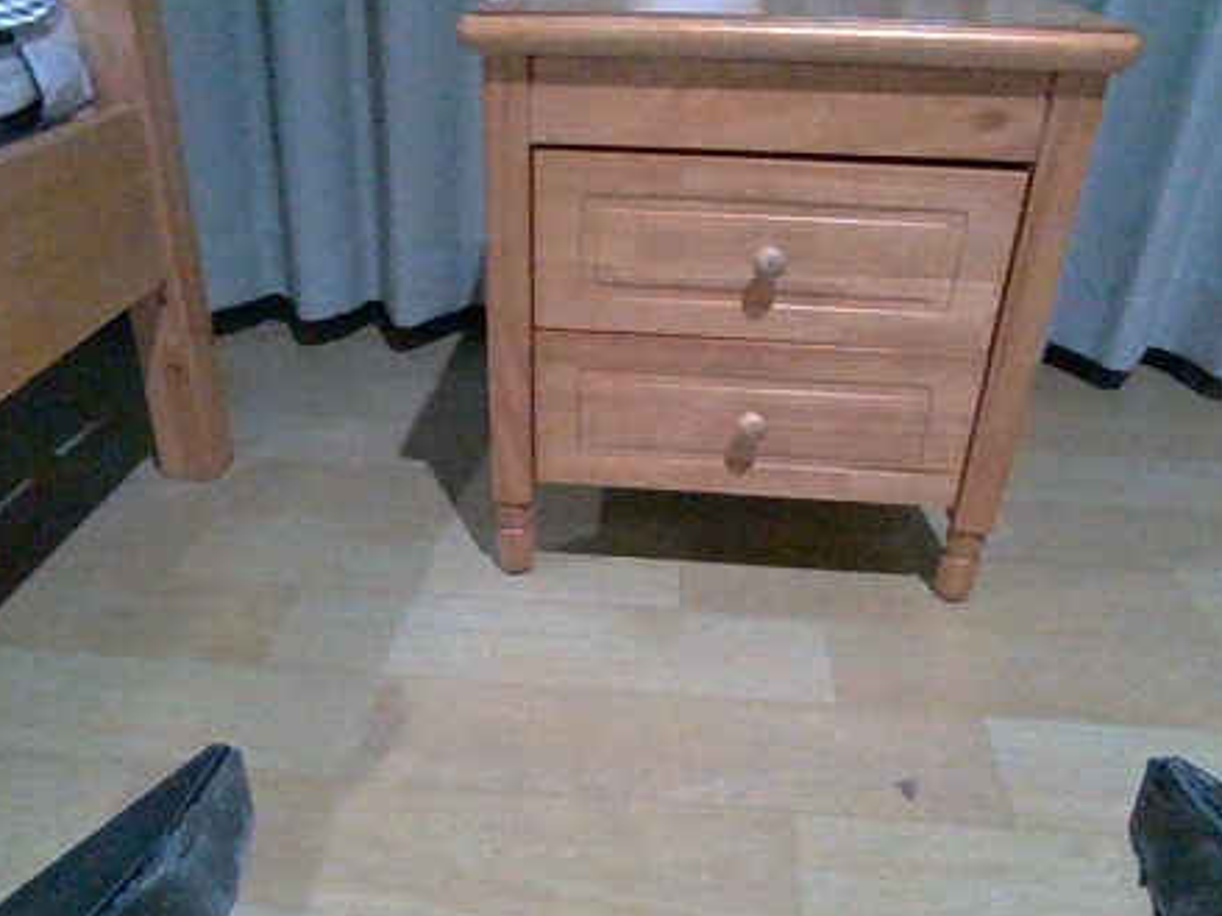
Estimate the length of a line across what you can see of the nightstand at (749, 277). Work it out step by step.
True span ~ 43.6 cm
Endpoints: (487, 261), (1051, 297)
Span in the image = sqrt((1051 - 487)**2 + (297 - 261)**2) = 565 px
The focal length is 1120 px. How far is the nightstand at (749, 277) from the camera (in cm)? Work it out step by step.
Distance from the camera = focal length * true span / span in the image = 1120 * 43.6 / 565 = 86.4 cm
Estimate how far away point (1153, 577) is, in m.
1.073
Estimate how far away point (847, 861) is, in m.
0.764
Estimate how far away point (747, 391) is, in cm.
92.0
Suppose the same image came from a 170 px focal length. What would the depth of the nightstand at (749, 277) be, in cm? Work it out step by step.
Distance from the camera = focal length * true span / span in the image = 170 * 43.6 / 565 = 13.1 cm
